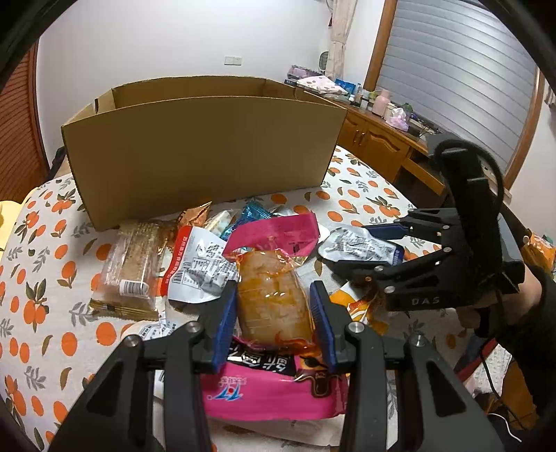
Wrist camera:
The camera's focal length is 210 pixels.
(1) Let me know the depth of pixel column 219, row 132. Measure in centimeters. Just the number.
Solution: 17.4
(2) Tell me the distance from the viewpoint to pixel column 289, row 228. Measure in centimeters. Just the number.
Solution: 12.3
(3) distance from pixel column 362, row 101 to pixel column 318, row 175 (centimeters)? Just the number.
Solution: 172.8
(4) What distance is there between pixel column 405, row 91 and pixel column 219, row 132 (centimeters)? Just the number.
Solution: 191.8
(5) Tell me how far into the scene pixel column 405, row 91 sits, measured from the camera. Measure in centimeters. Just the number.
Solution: 127.0
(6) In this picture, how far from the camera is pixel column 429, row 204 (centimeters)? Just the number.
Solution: 122.6
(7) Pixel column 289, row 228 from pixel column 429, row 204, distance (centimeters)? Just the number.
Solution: 155.2
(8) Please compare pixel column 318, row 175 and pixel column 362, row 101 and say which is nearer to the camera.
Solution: pixel column 318, row 175
